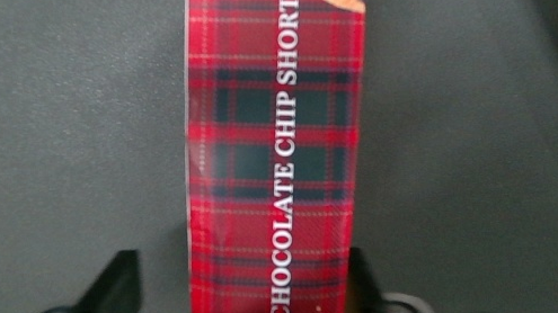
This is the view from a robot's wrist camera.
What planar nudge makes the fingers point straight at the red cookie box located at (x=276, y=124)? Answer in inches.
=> 0.6 inches to the right / 2.3 inches up
